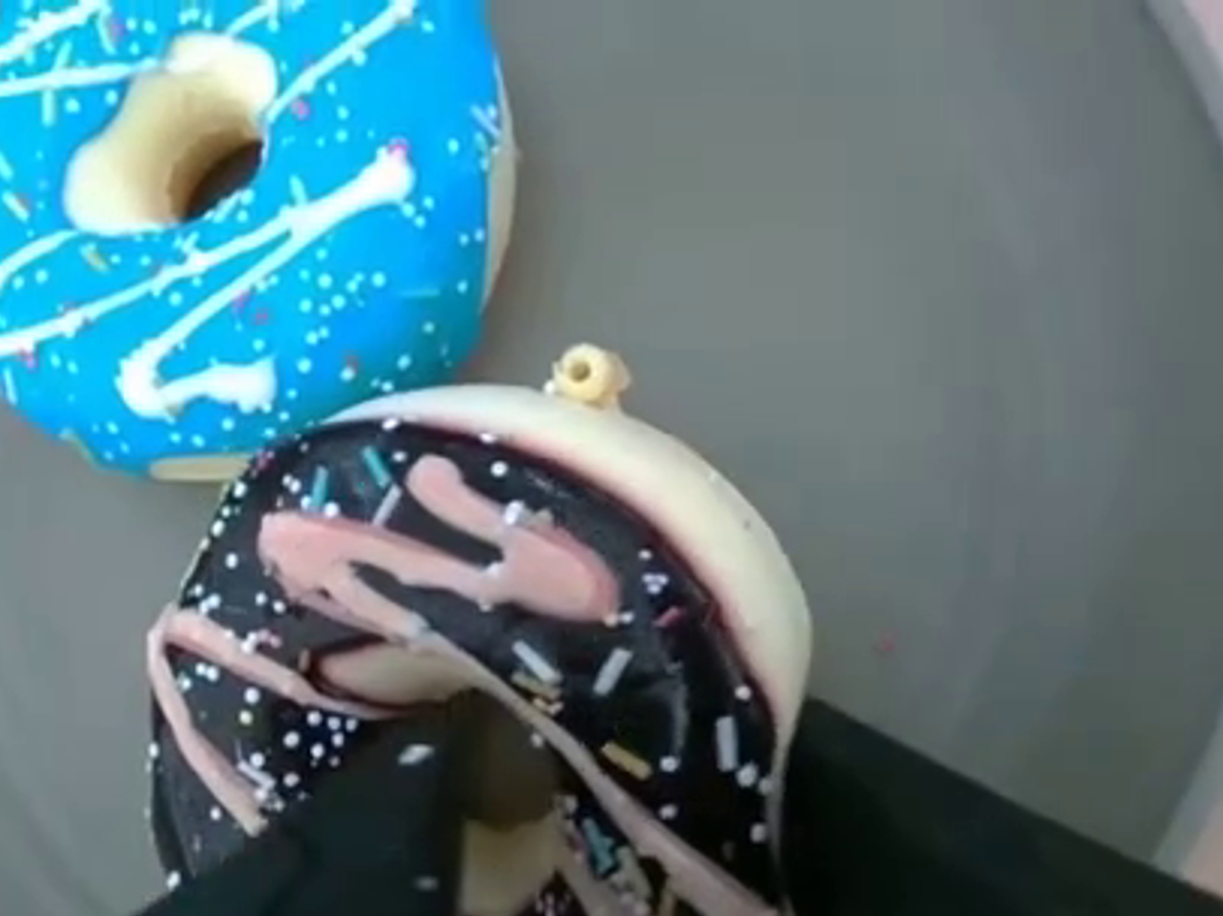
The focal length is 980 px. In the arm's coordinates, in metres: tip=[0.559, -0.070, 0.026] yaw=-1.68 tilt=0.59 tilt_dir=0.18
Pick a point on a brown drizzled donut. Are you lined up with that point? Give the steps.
Brown drizzled donut: at (447, 604)
Where the gripper would land: (607, 722)
Error right in the image ≈ -0.011 m
Error up in the image ≈ 0.010 m
Image right, in the arm's axes = (cos(yaw), sin(yaw)) = (cos(-1.68), sin(-1.68)) = (-0.109, -0.994)
Image up, in the arm's axes = (-sin(yaw), cos(yaw)) = (0.994, -0.109)
Move = error right × image right + error up × image up = -0.011 × (-0.109, -0.994) + 0.010 × (0.994, -0.109) = (0.011, 0.010) m
Goal = tip + move = (0.559, -0.070) + (0.011, 0.010) = (0.570, -0.060) m
Distance to move = √(0.011² + 0.010²) = 0.015 m
Lined up (within 0.02 m)? 0.015 < 0.02, so yes
